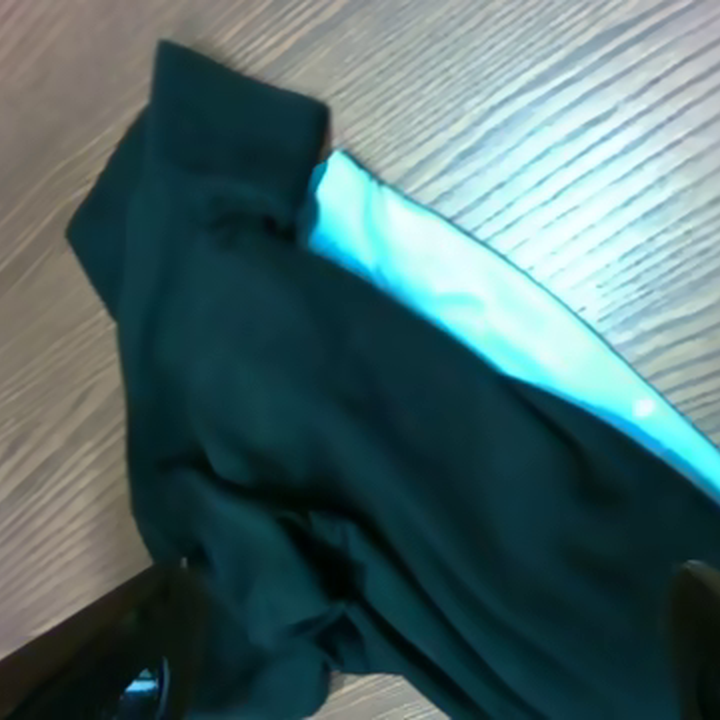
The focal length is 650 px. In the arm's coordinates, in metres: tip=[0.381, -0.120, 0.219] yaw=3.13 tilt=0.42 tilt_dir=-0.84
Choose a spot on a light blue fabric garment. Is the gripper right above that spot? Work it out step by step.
Light blue fabric garment: pixel (381, 233)
Spot straight below the gripper: (570, 376)
Gap right in the image ≈ -0.098 m
Gap up in the image ≈ 0.069 m
Image right, in the arm's axes = (cos(yaw), sin(yaw)) = (cos(3.13), sin(3.13)) = (-1.000, 0.012)
Image up, in the arm's axes = (-sin(yaw), cos(yaw)) = (-0.012, -1.000)
Move = gap right × image right + gap up × image up = -0.098 × (-1.000, 0.012) + 0.069 × (-0.012, -1.000) = (0.097, -0.070) m
Goal = tip + move = (0.381, -0.120) + (0.097, -0.070) = (0.478, -0.190) m
Length of the move = √(0.097² + (-0.070)²) = 0.120 m
Lined up (within 0.02 m)? 0.120 ≥ 0.02, so no
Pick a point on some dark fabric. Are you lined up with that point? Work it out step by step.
Dark fabric: pixel (433, 533)
Spot straight below the gripper: (570, 376)
Gap right in the image ≈ -0.064 m
Gap up in the image ≈ -0.082 m
Image right, in the arm's axes = (cos(yaw), sin(yaw)) = (cos(3.13), sin(3.13)) = (-1.000, 0.012)
Image up, in the arm's axes = (-sin(yaw), cos(yaw)) = (-0.012, -1.000)
Move = gap right × image right + gap up × image up = -0.064 × (-1.000, 0.012) + (-0.082) × (-0.012, -1.000) = (0.065, 0.081) m
Goal = tip + move = (0.381, -0.120) + (0.065, 0.081) = (0.446, -0.039) m
Length of the move = √(0.065² + 0.081²) = 0.104 m
Lined up (within 0.02 m)? 0.104 ≥ 0.02, so no
